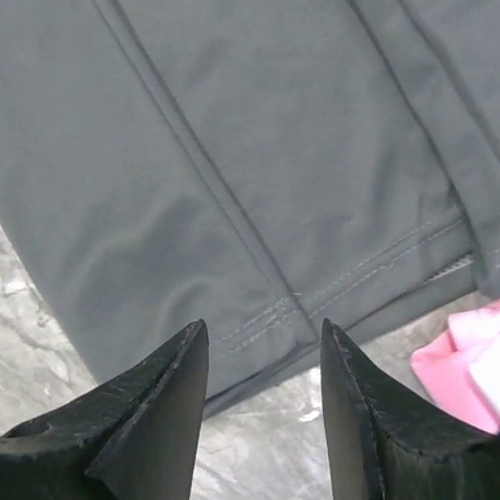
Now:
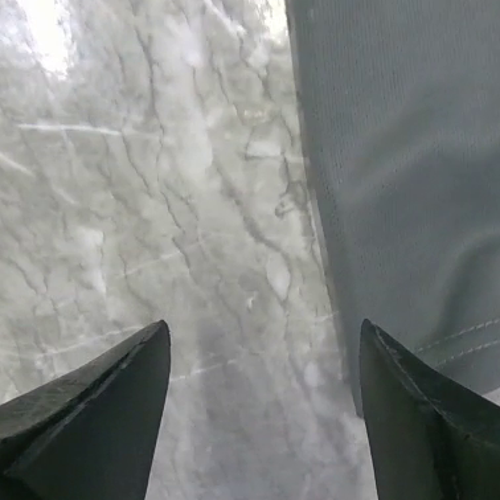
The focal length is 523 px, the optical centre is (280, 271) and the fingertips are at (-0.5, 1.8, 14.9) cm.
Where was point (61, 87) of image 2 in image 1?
out of view
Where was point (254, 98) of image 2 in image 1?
out of view
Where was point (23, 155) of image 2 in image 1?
out of view
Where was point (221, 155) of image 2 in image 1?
out of view
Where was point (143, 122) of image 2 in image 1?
out of view
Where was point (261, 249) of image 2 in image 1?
[39, 352]
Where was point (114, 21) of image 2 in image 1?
out of view
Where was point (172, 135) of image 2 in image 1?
out of view
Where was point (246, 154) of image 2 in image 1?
[5, 293]
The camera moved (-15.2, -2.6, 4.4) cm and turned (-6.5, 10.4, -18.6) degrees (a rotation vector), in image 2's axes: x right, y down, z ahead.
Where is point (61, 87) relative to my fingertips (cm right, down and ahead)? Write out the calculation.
Same point in image 1: out of view, so can't triangulate
Depth ~ 16.0 cm
Right of the camera = (x - centre x) * depth / focal length = (61 - 280) * 16.0 / 523 = -6.7 cm
Down from the camera = (y - centre y) * depth / focal length = (87 - 271) * 16.0 / 523 = -5.6 cm
Offset = (right, down, depth) - fingertips = (-6.7, -5.6, 16.0) - (-0.5, 1.8, 14.9) = (-6.2, -7.4, 1.1) cm
Would closing now pinch that exact spot? no
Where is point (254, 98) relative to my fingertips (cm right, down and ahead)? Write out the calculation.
Same point in image 1: out of view, so can't triangulate
Depth ~ 16.6 cm
Right of the camera = (x - centre x) * depth / focal length = (254 - 280) * 16.6 / 523 = -0.8 cm
Down from the camera = (y - centre y) * depth / focal length = (98 - 271) * 16.6 / 523 = -5.5 cm
Offset = (right, down, depth) - fingertips = (-0.8, -5.5, 16.6) - (-0.5, 1.8, 14.9) = (-0.3, -7.3, 1.7) cm
Would closing now pinch that exact spot? no
